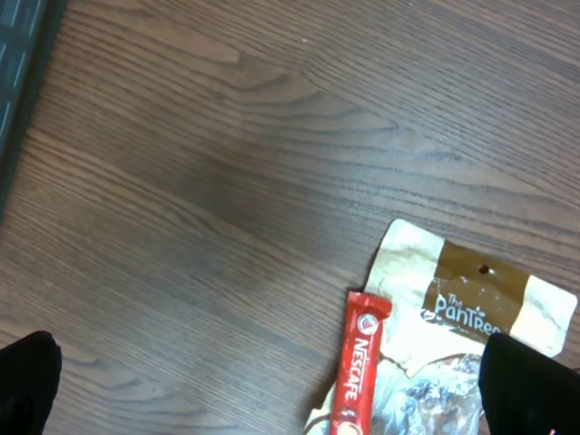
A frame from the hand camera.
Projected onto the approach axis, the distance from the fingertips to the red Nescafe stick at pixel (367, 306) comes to 17 centimeters.
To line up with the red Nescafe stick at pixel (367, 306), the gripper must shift right.
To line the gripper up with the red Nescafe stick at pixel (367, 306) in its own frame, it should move 8 centimeters right and 13 centimeters down.
